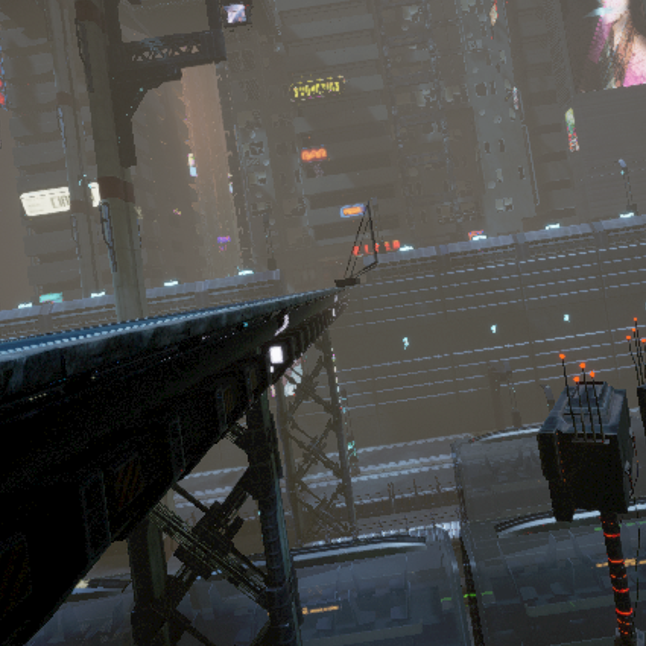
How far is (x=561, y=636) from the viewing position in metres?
14.5

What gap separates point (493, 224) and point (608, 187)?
11.6 metres

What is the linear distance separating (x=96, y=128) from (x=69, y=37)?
81.8 feet

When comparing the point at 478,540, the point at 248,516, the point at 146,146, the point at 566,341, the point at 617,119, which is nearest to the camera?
the point at 478,540

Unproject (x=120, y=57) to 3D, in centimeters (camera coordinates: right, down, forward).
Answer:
(-1045, -1394, 2492)

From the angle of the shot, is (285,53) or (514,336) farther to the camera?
(285,53)

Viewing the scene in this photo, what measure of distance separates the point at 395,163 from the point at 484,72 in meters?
13.0

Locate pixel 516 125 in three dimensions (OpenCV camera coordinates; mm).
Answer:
(19588, -20079, 45501)

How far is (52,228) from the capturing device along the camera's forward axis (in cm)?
5197

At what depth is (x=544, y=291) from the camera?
114 feet

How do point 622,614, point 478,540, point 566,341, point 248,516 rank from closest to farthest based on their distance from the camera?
point 622,614
point 478,540
point 248,516
point 566,341

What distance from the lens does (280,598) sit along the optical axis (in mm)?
9994

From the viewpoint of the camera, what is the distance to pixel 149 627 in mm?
10356

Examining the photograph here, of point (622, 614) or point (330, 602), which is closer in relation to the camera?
point (622, 614)

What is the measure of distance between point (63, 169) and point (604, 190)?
54.6 m

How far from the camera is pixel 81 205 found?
41019 mm

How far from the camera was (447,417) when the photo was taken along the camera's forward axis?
36592 millimetres

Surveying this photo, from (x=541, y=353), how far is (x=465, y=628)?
86.4ft

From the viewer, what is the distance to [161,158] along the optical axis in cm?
5566

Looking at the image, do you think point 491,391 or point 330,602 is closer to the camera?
point 330,602

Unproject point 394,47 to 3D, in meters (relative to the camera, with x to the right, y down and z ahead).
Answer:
(7.07, -27.32, 44.68)

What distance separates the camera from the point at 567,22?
197 feet

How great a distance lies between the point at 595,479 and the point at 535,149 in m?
47.7
